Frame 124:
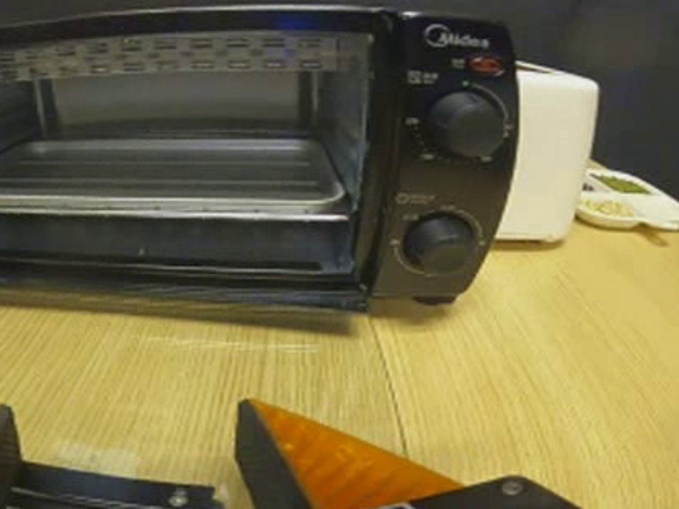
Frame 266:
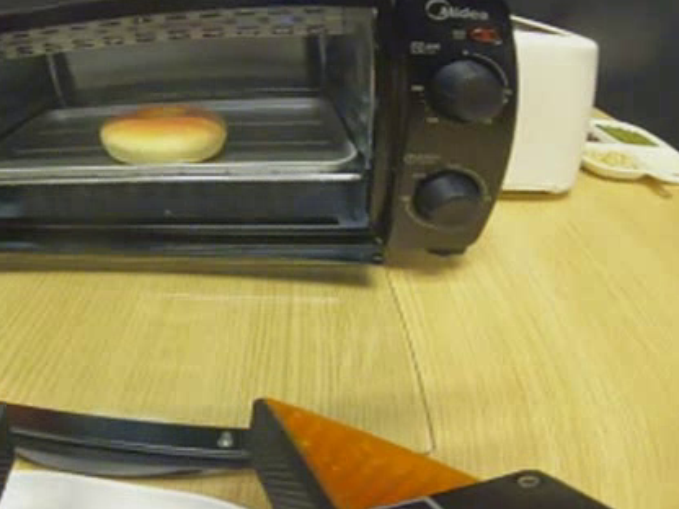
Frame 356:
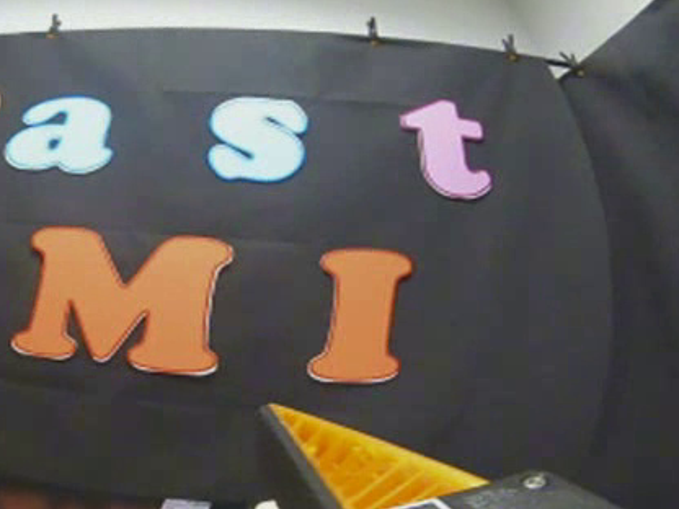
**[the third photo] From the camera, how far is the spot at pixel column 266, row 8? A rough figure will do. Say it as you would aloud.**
one hundred eighty-five centimetres

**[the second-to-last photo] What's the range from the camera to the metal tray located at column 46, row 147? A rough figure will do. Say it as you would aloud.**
thirty-one centimetres

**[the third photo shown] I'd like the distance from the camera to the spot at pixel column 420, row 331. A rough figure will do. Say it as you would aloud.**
one hundred two centimetres

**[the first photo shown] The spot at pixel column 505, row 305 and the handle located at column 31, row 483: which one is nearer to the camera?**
the handle located at column 31, row 483

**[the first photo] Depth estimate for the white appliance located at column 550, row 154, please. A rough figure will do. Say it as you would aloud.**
thirty-eight centimetres

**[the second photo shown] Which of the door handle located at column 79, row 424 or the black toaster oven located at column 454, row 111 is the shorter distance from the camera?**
the door handle

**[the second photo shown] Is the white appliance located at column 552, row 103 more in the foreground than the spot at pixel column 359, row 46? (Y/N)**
N

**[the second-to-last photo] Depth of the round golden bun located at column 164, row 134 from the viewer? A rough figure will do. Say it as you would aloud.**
twenty-nine centimetres

